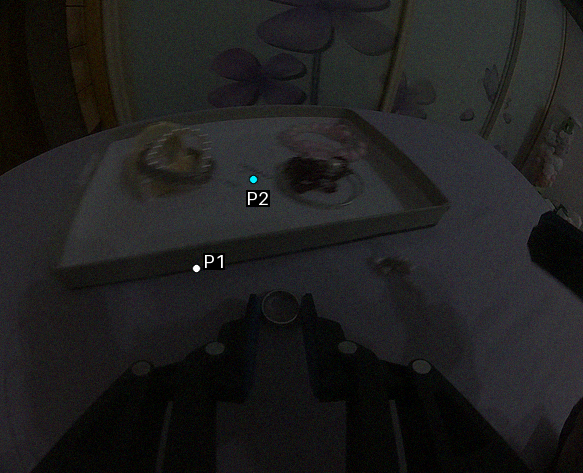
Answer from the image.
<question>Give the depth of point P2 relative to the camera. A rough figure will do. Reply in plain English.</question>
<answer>It's 20 centimeters away.</answer>
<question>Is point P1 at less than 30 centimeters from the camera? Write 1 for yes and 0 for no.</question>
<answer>1</answer>
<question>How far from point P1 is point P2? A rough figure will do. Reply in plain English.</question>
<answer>That's roughly 9 centimeters.</answer>
